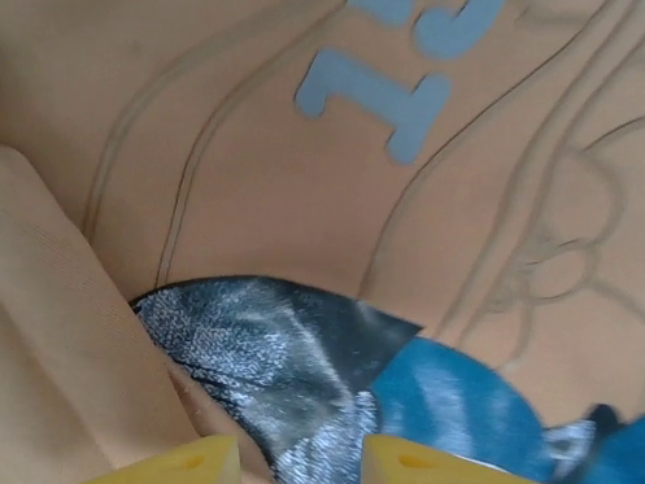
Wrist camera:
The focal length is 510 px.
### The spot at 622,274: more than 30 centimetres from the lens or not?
no

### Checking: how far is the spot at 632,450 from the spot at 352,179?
approximately 11.1 centimetres

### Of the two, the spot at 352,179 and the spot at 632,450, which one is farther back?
the spot at 632,450

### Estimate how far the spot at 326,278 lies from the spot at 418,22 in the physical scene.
approximately 5.4 centimetres

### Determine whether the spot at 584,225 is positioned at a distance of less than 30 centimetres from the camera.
yes

